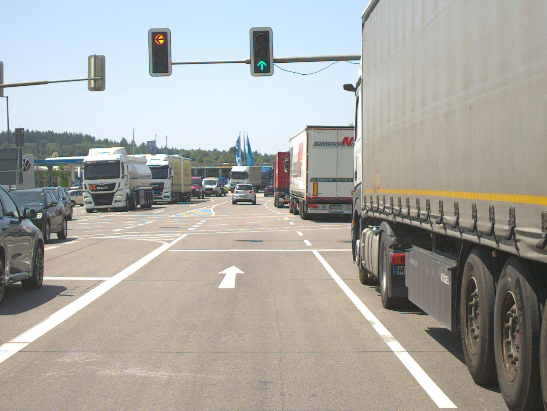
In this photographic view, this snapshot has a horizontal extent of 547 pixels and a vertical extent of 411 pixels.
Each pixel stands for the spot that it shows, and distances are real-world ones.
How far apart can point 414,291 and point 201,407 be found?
233 inches

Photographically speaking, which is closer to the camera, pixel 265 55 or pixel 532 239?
pixel 532 239

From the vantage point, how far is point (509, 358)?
8.00 metres

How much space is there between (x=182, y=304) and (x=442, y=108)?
6.22 m

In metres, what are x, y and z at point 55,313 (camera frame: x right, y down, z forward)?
(-2.67, 1.31, 14.32)

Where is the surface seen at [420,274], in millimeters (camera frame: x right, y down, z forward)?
(1704, 791, 13563)

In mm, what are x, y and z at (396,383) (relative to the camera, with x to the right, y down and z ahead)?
(973, 1397, 9262)

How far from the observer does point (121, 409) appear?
8.17 meters

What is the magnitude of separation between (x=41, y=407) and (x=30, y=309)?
6632 mm

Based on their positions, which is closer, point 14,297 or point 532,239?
point 532,239

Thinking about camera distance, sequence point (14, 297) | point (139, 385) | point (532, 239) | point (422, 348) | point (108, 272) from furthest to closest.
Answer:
point (108, 272) → point (14, 297) → point (422, 348) → point (139, 385) → point (532, 239)

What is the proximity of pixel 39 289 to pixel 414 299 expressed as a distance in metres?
6.41

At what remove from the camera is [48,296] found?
16.6m

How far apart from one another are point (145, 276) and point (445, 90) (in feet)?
35.9

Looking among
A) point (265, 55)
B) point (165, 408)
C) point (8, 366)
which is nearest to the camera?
point (165, 408)

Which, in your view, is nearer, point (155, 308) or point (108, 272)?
point (155, 308)

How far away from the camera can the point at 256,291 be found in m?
17.4

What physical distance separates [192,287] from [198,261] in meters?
6.26

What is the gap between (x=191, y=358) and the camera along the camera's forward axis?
10476 millimetres

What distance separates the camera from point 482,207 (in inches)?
328

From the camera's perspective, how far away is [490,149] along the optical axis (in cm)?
822

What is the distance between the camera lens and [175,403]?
8.44 m

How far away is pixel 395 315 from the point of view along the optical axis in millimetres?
14284
